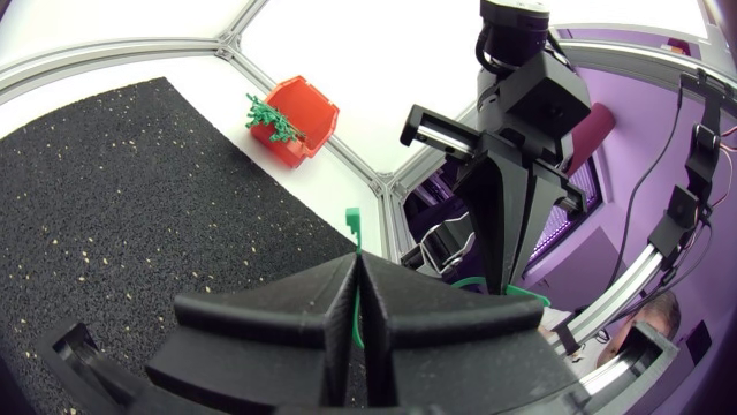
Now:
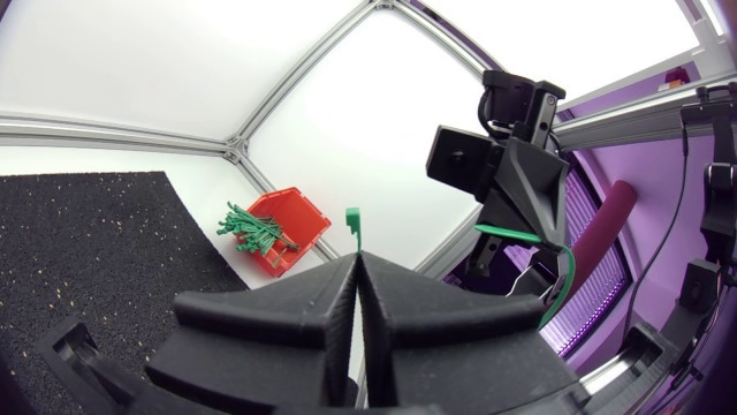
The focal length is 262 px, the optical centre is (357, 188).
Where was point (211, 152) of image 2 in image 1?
[203, 51]
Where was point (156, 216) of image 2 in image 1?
[168, 124]
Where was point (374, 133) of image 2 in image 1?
[378, 21]
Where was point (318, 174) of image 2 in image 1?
[319, 62]
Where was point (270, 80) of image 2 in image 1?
out of view
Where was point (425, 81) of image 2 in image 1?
out of view
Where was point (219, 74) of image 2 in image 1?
out of view
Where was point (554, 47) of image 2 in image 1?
out of view
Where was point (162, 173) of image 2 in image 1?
[163, 79]
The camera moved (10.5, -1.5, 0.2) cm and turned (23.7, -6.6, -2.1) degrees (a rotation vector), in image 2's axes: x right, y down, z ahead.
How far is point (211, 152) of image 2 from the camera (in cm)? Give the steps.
Match in image 1: (203, 51)
Lens distortion: too large to triangulate
Depth ~ 69.6 cm
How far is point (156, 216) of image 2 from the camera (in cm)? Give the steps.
Match in image 1: (168, 124)
Lens distortion: too large to triangulate
Depth ~ 35.0 cm
